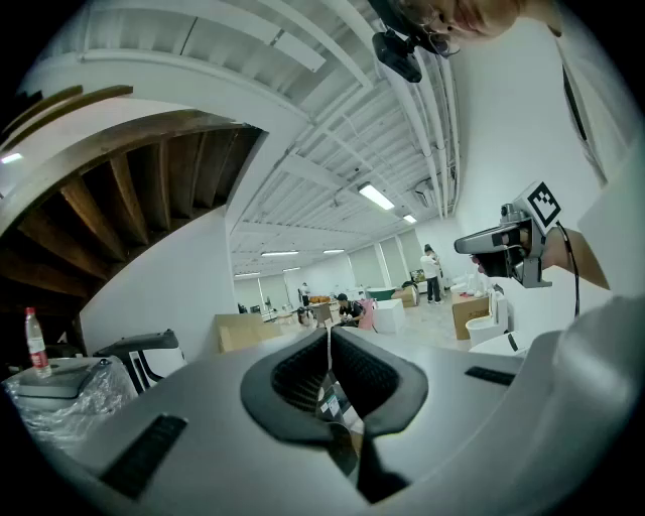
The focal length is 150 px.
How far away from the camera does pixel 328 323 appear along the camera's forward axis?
183.34 inches

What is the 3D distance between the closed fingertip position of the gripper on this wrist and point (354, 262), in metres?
5.277

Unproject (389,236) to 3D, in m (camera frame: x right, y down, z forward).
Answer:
(2.170, -0.602, 4.745)

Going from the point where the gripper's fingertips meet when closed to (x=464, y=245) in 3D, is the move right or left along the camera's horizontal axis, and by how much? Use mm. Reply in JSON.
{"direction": "right", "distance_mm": 208}

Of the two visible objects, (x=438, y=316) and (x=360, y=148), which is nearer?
(x=360, y=148)

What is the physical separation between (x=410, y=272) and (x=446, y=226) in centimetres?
187.0

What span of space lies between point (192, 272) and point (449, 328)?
4007 mm

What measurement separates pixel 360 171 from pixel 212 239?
6.910ft

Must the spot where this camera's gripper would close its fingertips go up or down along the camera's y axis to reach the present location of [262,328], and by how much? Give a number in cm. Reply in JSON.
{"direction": "down", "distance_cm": 62.6}

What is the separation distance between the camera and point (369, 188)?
1.789 m

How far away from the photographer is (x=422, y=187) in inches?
93.86

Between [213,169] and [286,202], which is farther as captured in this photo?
[286,202]

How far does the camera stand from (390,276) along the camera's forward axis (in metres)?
4.788

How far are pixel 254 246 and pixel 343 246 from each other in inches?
105.04

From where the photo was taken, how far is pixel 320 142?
1321 millimetres

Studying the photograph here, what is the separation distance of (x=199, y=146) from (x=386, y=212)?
334.9cm

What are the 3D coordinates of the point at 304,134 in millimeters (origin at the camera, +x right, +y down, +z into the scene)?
(-143, -919, 979)

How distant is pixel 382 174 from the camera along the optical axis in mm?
2084

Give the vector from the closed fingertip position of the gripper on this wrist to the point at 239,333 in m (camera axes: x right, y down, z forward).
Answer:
(-0.718, 0.611, 0.992)

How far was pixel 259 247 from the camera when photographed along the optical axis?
388.8 centimetres

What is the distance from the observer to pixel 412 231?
177.77 inches

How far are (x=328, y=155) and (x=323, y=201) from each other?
3.156 feet

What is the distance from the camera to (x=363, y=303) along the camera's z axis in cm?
320.2

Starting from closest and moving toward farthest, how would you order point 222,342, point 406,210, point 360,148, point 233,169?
point 222,342 < point 233,169 < point 360,148 < point 406,210

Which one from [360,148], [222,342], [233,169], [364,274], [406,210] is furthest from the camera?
[364,274]

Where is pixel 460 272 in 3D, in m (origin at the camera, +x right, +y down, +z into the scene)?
(4.266, 0.566, 3.790)

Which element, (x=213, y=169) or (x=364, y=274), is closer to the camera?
(x=213, y=169)
